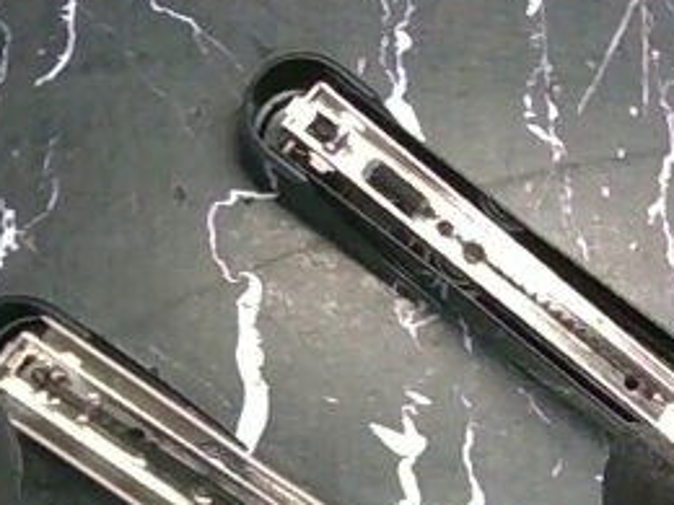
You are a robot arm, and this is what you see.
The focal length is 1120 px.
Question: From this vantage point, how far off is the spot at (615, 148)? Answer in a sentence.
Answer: The spot at (615, 148) sits about 28.2 centimetres away.

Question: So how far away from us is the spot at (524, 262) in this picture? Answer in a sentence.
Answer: It's roughly 25.1 centimetres from the lens.

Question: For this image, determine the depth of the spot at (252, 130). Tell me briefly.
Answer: 24.7 centimetres.

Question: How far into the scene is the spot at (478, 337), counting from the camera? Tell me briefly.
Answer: Depth: 27.3 centimetres.

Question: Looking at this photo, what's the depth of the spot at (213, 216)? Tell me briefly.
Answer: About 26.9 centimetres from the camera.

